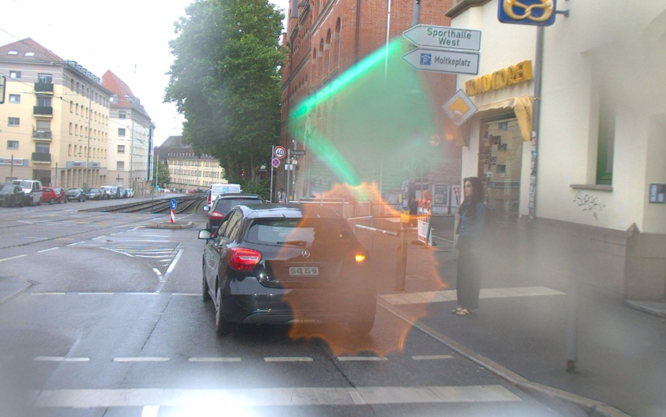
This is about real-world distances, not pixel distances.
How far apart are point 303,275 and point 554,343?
8.59 feet

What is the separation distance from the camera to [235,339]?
25.0 ft

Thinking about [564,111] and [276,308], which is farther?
[564,111]

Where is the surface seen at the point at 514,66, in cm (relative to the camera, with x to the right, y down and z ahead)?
(325, -244, 1334)

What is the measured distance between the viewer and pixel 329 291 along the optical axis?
7.57 metres

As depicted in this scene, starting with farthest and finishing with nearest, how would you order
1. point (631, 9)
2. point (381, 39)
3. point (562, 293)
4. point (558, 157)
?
point (381, 39) > point (558, 157) > point (562, 293) > point (631, 9)

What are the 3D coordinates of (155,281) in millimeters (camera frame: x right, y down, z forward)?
(-3072, 1208, 12711)

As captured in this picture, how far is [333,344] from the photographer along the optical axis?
7.71m

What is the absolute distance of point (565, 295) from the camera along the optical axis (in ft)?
35.1

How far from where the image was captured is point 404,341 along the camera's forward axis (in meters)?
8.04

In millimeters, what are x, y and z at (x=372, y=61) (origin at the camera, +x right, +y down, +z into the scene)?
(2009, -7177, 37861)

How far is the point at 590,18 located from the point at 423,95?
27.5m

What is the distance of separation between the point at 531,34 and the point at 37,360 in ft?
32.3

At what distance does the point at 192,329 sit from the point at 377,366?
2.27 m

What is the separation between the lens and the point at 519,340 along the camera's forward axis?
25.5ft

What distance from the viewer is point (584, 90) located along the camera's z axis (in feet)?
36.7

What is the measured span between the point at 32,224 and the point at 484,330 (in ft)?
81.7

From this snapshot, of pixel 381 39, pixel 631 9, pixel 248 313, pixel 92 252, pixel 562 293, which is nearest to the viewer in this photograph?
pixel 248 313

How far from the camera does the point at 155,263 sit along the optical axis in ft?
52.3

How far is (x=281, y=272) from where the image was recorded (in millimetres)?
7475

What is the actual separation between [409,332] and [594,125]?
4.67 metres

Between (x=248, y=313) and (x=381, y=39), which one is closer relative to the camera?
(x=248, y=313)

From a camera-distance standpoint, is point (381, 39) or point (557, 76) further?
point (381, 39)
